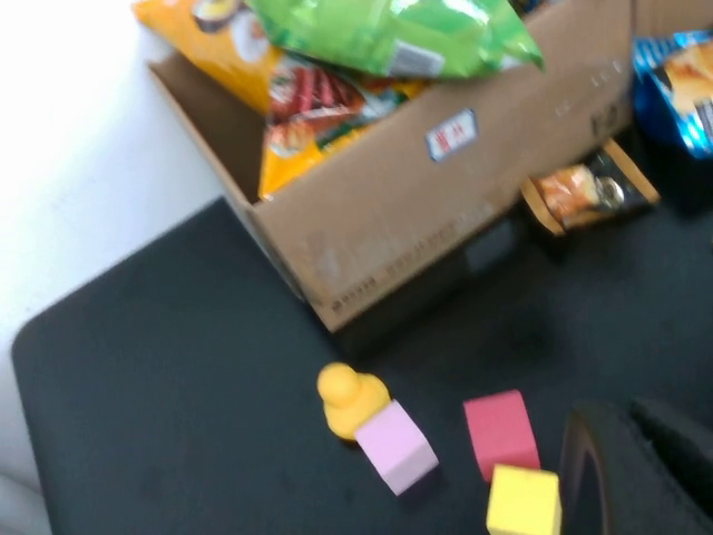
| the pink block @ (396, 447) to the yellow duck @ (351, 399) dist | 5 centimetres |
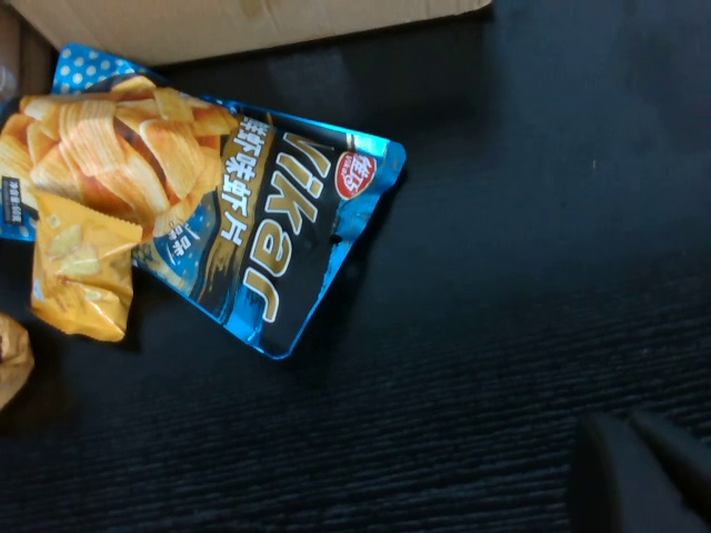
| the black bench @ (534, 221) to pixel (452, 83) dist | 10 centimetres |
